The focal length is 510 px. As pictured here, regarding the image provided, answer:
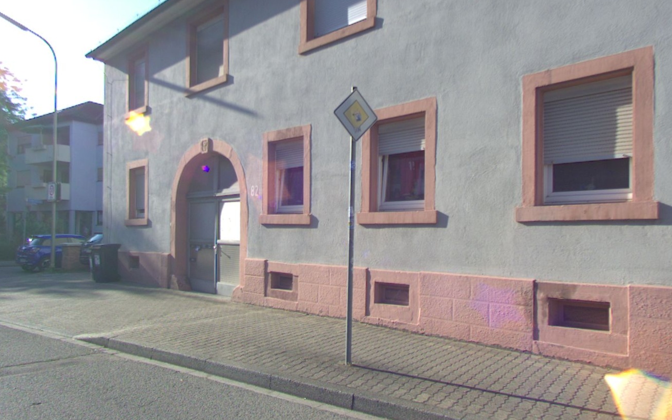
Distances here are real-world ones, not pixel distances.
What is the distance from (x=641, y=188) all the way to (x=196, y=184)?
376 inches

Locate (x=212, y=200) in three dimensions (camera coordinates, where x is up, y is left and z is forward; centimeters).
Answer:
(22, 287, 1175)

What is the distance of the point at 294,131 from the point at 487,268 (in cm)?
435

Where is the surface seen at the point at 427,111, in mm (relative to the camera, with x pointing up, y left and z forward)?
(1339, -1273, 7252)

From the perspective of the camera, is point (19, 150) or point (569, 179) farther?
point (19, 150)

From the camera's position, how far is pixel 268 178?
9.77m

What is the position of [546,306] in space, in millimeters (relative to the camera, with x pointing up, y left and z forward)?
(-1061, -2379, 5878)

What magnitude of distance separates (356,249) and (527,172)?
2902 millimetres

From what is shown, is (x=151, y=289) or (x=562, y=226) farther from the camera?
(x=151, y=289)

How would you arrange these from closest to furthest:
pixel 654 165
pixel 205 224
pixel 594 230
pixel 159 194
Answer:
1. pixel 654 165
2. pixel 594 230
3. pixel 205 224
4. pixel 159 194

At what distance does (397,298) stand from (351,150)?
241 centimetres

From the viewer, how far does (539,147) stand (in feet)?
20.2

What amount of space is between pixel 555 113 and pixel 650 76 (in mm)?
1032

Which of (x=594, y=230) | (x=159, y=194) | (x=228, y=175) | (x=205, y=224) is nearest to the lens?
(x=594, y=230)

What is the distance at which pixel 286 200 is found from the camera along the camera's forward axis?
33.0ft

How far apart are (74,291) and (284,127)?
282 inches

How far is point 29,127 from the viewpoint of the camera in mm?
36674

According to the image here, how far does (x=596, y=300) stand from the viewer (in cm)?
558

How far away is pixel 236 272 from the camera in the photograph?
11.0 m

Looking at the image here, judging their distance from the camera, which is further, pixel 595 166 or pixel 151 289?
pixel 151 289

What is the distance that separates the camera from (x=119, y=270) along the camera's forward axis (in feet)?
47.4

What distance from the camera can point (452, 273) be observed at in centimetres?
679

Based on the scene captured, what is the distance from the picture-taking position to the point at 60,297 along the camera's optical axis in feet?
36.8
